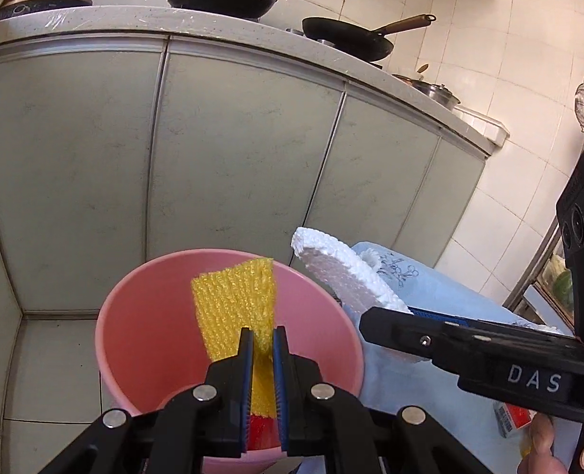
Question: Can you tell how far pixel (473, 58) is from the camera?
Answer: 956 millimetres

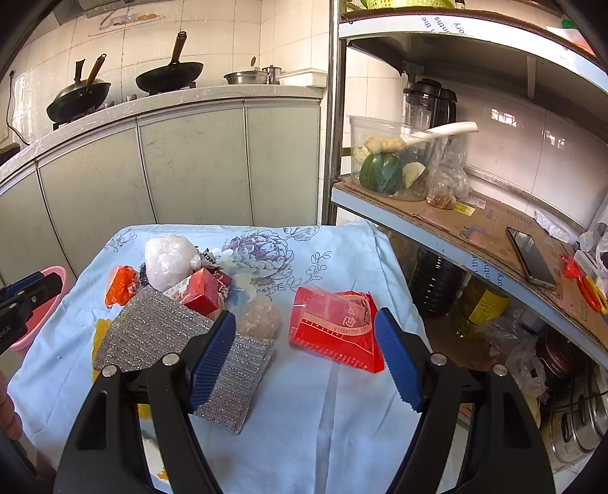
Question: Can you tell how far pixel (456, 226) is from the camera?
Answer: 354 millimetres

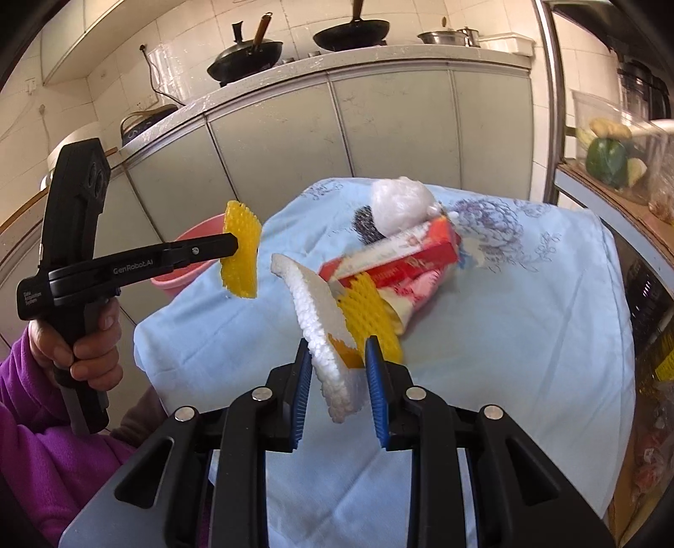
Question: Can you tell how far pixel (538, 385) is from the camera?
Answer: 137 millimetres

